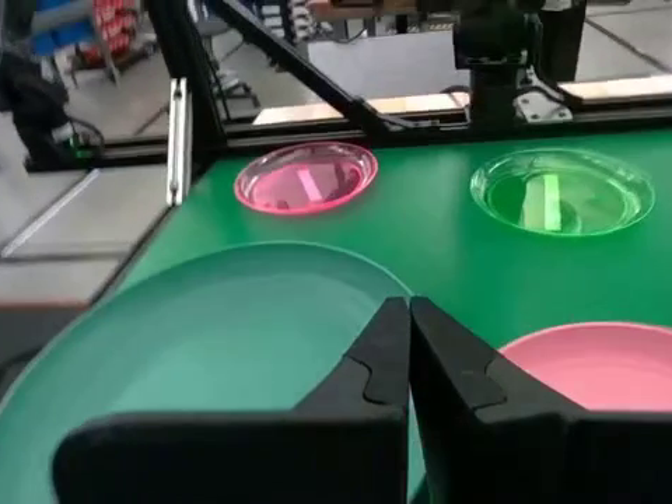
> Camera-to-spot at 590,45 range? Answer in a sentence.
Seen from the camera, the spot at 590,45 lies at a depth of 314.8 cm.
> Camera-to-teal plate at 235,349 range? Answer in a sentence.
Seen from the camera, the teal plate at 235,349 lies at a depth of 32.3 cm.
> Camera-to-spot at 667,354 range? Answer in a sentence.
Seen from the camera, the spot at 667,354 lies at a depth of 23.8 cm.
> Camera-to-spot at 486,41 range? Answer in a sentence.
Seen from the camera, the spot at 486,41 lies at a depth of 48.0 cm.
> Camera-to-spot at 195,325 range? Answer in a sentence.
Seen from the camera, the spot at 195,325 lies at a depth of 34.8 cm.
